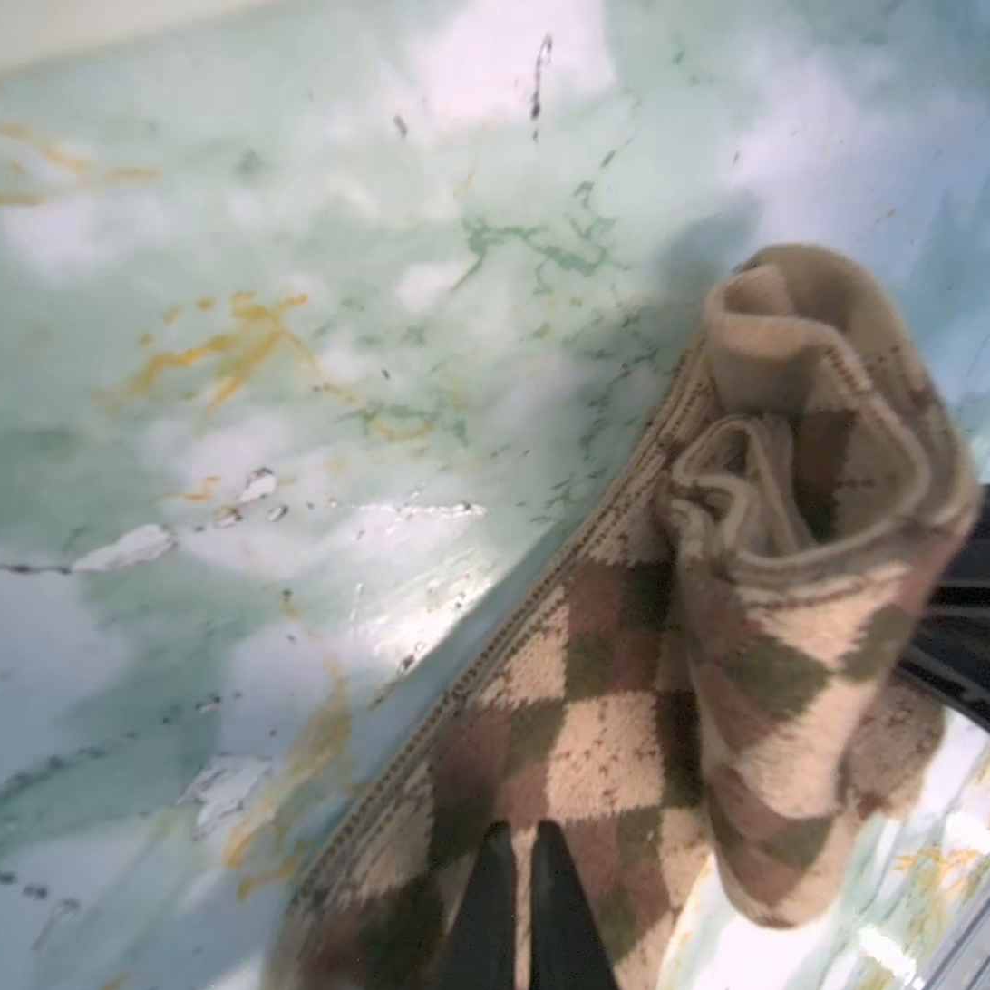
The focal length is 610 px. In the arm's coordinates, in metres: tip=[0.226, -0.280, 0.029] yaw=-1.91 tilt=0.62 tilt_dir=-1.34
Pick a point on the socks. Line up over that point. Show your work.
Socks: pixel (601, 717)
Going straight down, the gripper lands at: (474, 809)
Gap right in the image ≈ 0.027 m
Gap up in the image ≈ 0.008 m
Image right, in the arm's axes = (cos(yaw), sin(yaw)) = (cos(-1.91), sin(-1.91)) = (-0.333, -0.943)
Image up, in the arm's axes = (-sin(yaw), cos(yaw)) = (0.943, -0.333)
Move = gap right · image right + gap up · image up = 0.027 · (-0.333, -0.943) + 0.008 · (0.943, -0.333) = (-0.001, -0.028) m
New position = tip + move = (0.226, -0.280) + (-0.001, -0.028) = (0.225, -0.308) m
Length of the move = √((-0.001)² + (-0.028)²) = 0.028 m
Lined up already (within 0.02 m)? 0.028 ≥ 0.02, so no
